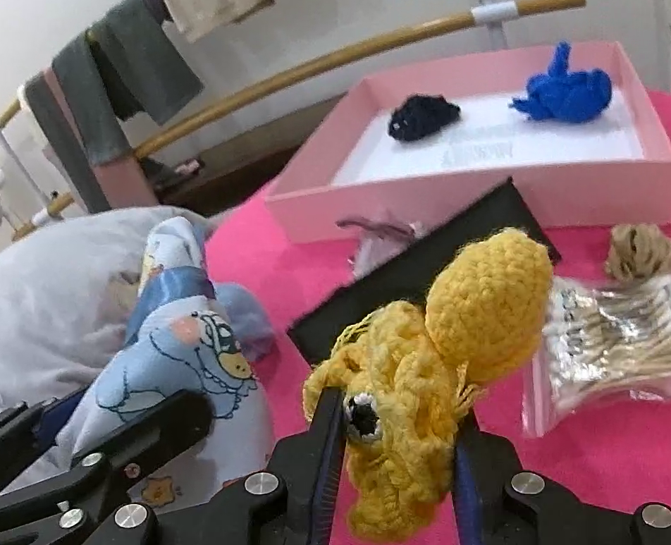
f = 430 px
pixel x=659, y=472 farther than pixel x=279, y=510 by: 5 cm
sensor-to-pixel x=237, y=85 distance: 155 cm
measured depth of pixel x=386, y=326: 12 cm
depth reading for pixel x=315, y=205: 31 cm
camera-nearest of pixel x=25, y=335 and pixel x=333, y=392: pixel x=333, y=392
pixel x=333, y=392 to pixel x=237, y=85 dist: 167 cm
